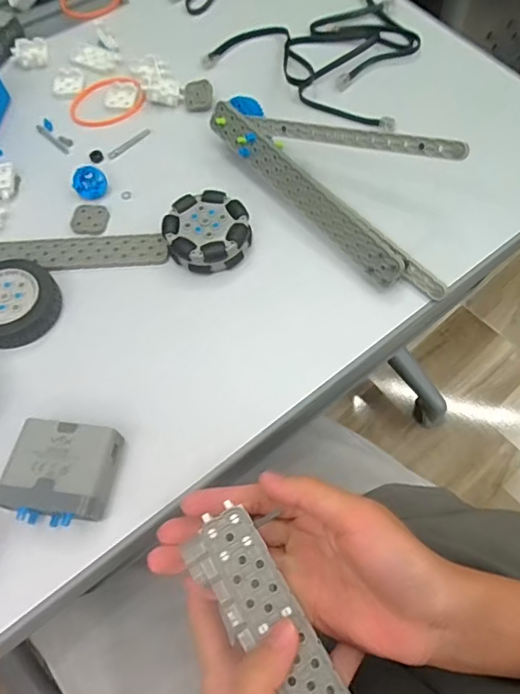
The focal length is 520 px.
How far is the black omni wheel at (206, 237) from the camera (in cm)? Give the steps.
Endpoints: (161, 232), (252, 232)
Actual size ≈ 6.7 cm
Size in the image = 252 - 161 = 91 px
Distance = focal length * actual size / size in the image = 520 * 6.7 / 91 = 38.3 cm
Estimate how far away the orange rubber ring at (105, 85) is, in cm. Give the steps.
Endpoints: (69, 115), (144, 89)
Actual size ≈ 7.0 cm
Size in the image = sqrt((144 - 69)^2 + (115 - 89)^2) = 79 px
Distance = focal length * actual size / size in the image = 520 * 7.0 / 79 = 46.1 cm
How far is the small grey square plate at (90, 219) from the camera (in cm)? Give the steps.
Endpoints: (70, 219), (110, 219)
Actual size ≈ 3.0 cm
Size in the image = 110 - 70 = 40 px
Distance = focal length * actual size / size in the image = 520 * 3.0 / 40 = 39.0 cm
